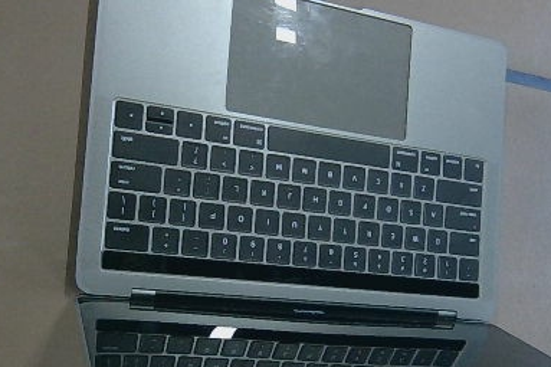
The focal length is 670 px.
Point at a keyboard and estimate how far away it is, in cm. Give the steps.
Location: (209, 192)
Edges: (289, 281), (301, 130)
Span in pixels = sqrt((301 - 289)^2 + (281 - 130)^2) = 151 px
Actual span: about 10.2 cm
Depth = focal length * actual span / span in pixels = 670 * 10.2 / 151 = 45.3 cm
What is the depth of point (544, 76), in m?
0.537
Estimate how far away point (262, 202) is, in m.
0.438
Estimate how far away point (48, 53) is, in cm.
40.1
